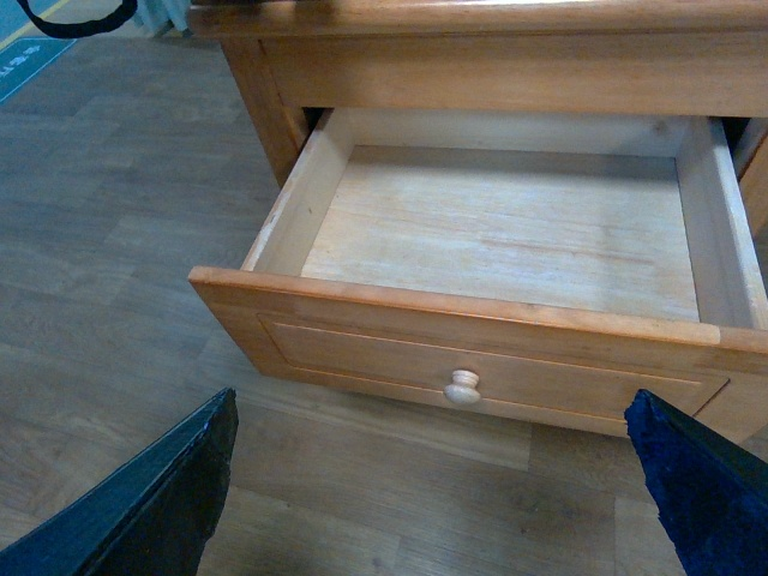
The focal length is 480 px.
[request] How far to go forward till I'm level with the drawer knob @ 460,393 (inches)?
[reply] ~6 in
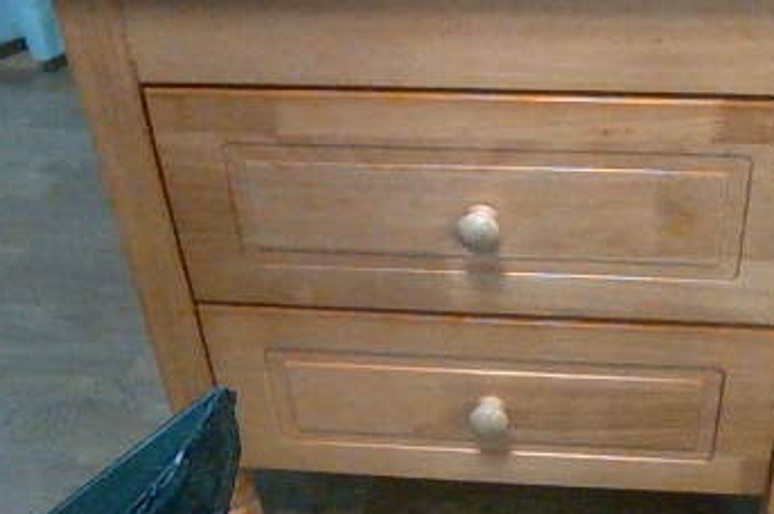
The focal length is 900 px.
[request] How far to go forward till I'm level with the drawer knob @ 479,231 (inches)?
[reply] ~14 in
